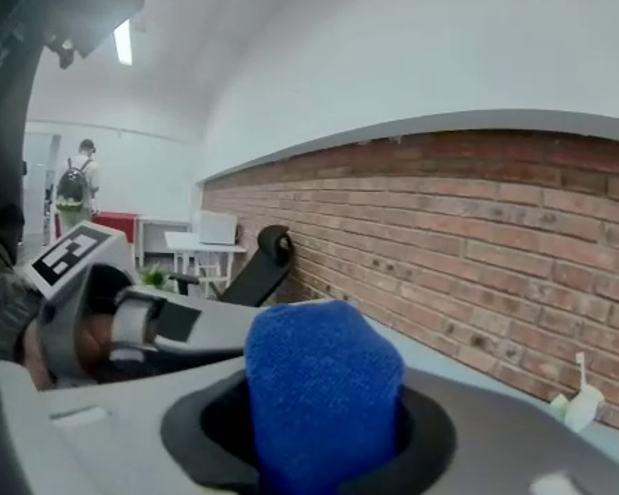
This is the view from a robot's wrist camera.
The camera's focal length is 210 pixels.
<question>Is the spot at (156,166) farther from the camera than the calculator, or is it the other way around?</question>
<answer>Not in frame.</answer>
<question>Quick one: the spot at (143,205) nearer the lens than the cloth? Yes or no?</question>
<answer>No.</answer>
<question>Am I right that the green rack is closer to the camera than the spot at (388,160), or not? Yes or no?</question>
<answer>Can't see any green rack.</answer>
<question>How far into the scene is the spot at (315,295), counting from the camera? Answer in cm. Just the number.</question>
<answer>102</answer>
